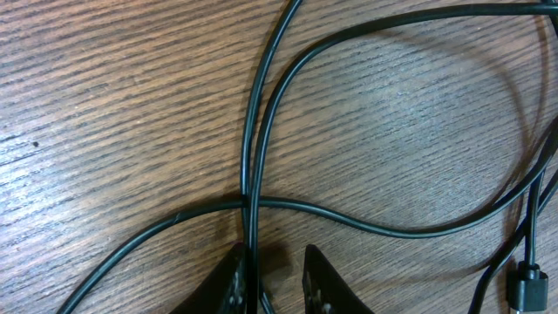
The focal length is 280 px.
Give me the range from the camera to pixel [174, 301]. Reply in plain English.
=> Looks like 94 millimeters.
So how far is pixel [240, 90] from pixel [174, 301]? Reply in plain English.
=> Straight line: 74 millimeters.
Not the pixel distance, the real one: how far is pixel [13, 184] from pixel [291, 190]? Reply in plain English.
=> My estimate is 82 millimeters.
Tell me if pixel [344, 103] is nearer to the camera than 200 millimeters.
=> Yep
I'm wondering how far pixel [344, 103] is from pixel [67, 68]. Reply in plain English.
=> That's roughly 87 millimeters.
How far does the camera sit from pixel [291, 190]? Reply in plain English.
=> Approximately 101 millimeters.
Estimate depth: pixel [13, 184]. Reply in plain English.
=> The depth is 79 millimeters.
